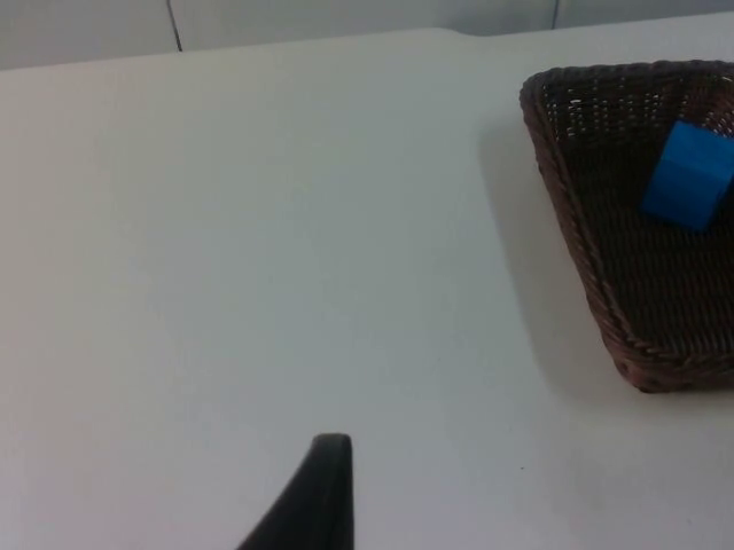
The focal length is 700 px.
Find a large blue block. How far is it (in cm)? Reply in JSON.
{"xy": [689, 177], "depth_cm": 49.7}
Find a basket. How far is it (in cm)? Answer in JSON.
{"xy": [598, 262], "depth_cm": 43.7}
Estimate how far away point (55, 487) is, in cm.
42.2
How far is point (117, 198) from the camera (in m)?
0.585
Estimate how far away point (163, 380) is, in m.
0.469
